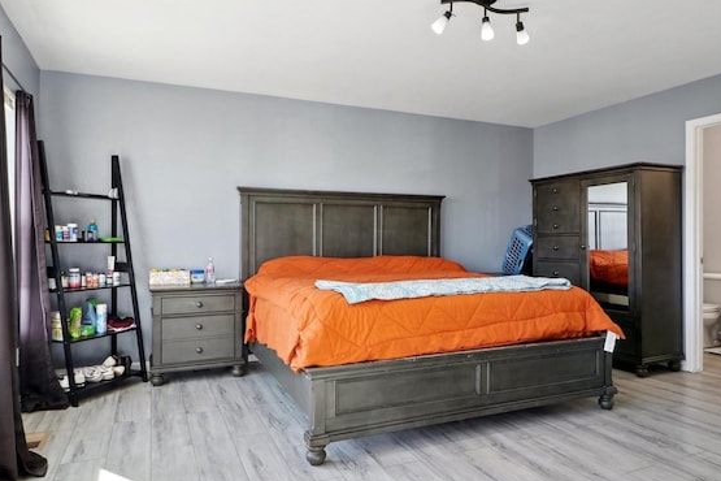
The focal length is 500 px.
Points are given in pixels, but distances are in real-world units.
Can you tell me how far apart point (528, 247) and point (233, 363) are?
316cm

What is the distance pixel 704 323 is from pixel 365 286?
166 inches

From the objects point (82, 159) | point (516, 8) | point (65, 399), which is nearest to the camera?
point (516, 8)

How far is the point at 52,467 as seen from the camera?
243 cm

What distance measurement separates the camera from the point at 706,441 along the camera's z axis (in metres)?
2.62

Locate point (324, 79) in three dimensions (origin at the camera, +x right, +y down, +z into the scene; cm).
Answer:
(-30, -131, 408)

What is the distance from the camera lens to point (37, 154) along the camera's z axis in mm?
3397

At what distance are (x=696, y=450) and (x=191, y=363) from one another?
329cm

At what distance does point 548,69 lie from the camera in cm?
376

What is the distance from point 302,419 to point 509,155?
3873mm

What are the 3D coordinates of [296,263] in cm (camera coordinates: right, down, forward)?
(-54, 19, 433)

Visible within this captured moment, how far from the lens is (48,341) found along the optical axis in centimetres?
333

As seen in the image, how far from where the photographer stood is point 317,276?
417 centimetres

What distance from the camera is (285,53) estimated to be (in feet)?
11.6

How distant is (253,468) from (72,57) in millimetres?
3152

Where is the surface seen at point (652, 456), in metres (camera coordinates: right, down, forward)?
(1.45, 1.08, 2.44)

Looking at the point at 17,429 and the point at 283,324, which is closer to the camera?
the point at 17,429

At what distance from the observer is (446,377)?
2.66 m

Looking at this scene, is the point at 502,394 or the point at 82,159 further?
the point at 82,159

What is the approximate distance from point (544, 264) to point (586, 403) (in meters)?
1.78

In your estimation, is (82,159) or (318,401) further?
(82,159)

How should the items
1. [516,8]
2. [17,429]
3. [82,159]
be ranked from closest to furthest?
[17,429]
[516,8]
[82,159]

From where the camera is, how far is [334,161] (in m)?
4.79
